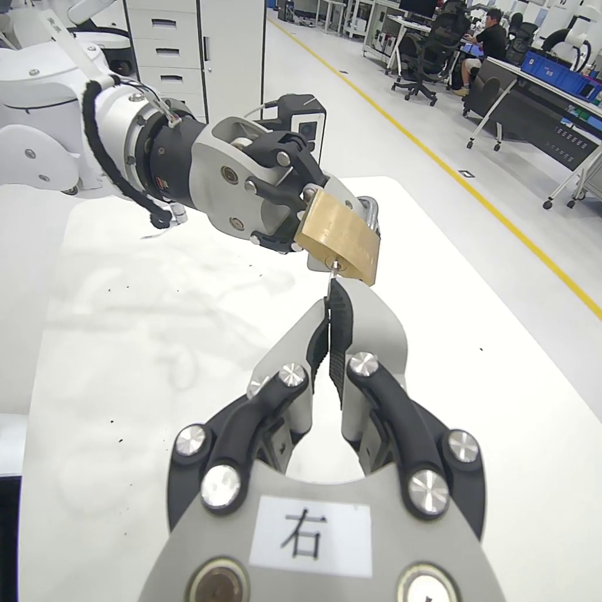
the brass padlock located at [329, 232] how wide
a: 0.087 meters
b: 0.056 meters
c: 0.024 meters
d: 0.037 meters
d
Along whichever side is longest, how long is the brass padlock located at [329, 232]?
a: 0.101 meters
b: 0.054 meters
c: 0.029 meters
b
